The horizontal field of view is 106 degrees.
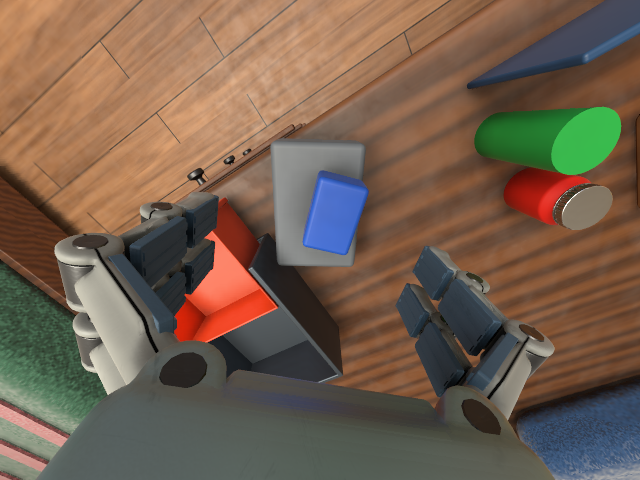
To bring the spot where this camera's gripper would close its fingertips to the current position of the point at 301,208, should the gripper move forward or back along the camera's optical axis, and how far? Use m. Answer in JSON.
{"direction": "forward", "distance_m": 0.183}

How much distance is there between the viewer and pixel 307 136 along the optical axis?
347mm

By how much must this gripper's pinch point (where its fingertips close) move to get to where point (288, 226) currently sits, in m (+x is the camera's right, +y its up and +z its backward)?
(-0.042, 0.029, -0.194)

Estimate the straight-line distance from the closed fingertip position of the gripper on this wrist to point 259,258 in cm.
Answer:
21.0

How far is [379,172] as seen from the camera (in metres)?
0.370

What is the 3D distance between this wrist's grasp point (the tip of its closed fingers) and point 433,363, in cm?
8.1

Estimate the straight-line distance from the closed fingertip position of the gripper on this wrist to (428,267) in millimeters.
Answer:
64

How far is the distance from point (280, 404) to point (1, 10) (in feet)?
5.426

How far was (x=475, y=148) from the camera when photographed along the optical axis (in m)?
0.355

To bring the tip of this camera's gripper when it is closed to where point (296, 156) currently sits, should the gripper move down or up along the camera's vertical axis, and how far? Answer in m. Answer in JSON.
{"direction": "up", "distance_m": 0.113}

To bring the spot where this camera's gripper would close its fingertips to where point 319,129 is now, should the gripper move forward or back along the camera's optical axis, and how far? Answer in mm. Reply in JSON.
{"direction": "forward", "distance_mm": 195}

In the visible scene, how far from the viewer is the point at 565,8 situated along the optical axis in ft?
0.944

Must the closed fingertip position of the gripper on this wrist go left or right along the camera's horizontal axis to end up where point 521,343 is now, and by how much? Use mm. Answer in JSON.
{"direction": "right", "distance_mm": 70}

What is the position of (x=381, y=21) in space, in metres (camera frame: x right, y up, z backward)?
(0.226, 0.804, -0.897)

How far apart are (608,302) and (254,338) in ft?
2.341

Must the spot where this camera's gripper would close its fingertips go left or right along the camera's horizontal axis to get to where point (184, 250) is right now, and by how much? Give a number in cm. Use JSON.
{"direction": "left", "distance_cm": 5.6}

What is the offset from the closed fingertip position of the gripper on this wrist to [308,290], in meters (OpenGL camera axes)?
(-0.019, -0.083, -0.301)

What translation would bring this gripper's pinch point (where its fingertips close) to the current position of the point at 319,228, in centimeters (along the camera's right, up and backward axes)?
(0.1, 2.4, -14.2)

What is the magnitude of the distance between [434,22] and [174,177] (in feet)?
4.068

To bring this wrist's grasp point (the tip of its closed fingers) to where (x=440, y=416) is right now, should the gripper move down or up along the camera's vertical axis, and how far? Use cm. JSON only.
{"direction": "down", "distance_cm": 2.8}
